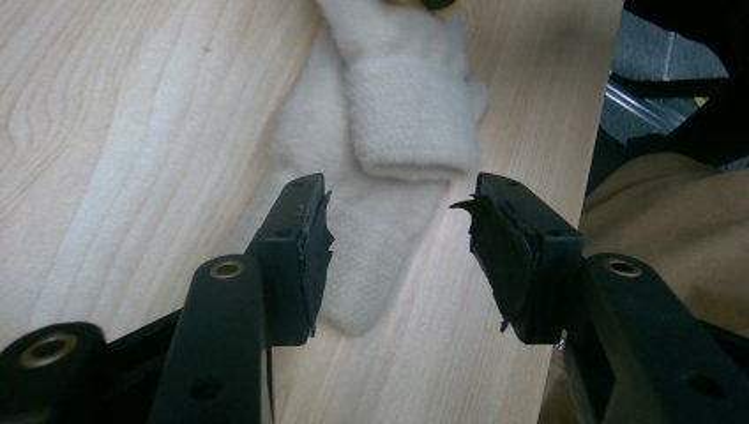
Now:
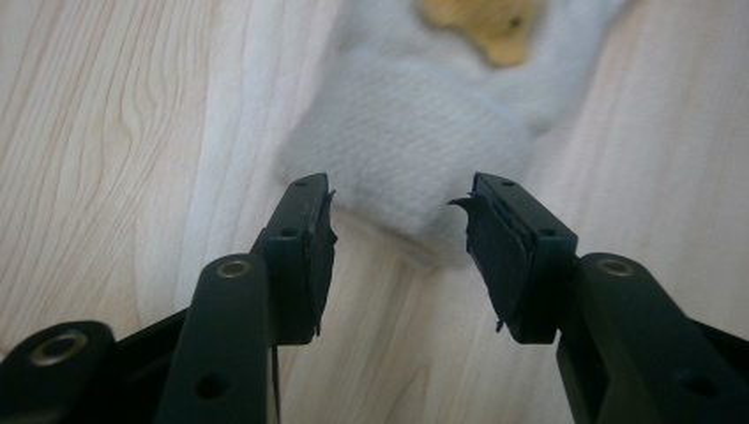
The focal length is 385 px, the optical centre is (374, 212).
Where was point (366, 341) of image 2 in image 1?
hidden
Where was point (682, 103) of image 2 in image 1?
hidden
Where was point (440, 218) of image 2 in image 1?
hidden
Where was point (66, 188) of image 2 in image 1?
out of view
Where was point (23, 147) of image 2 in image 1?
out of view
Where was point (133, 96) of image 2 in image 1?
[26, 108]
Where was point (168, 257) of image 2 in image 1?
[35, 270]
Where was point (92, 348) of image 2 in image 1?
on the gripper
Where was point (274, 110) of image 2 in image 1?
[177, 147]
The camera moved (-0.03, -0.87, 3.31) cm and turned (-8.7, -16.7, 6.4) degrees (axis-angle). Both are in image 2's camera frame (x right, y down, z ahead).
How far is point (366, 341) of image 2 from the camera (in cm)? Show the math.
Match in image 1: hidden, so can't triangulate
Depth ≈ 15.1 cm
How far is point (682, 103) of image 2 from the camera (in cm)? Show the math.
Match in image 1: hidden, so can't triangulate
Depth ≈ 15.7 cm
